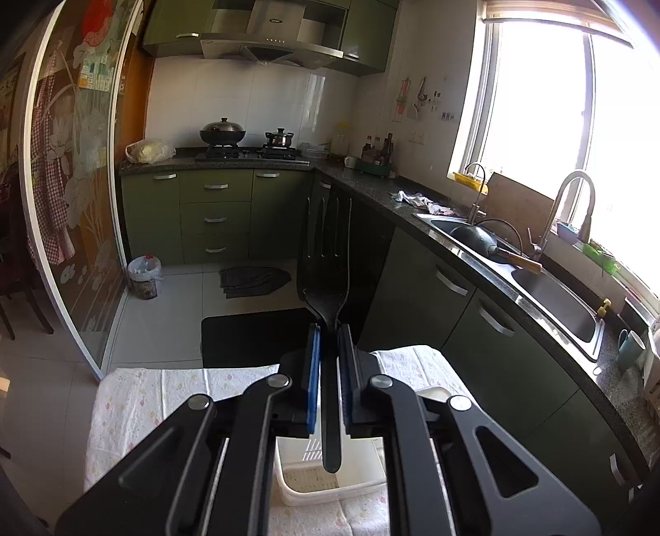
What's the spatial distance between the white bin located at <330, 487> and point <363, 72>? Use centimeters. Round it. 235
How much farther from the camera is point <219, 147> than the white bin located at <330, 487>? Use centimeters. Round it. 127
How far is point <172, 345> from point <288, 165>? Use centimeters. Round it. 127
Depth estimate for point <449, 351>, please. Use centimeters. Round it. 69
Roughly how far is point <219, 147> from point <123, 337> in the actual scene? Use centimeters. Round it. 135
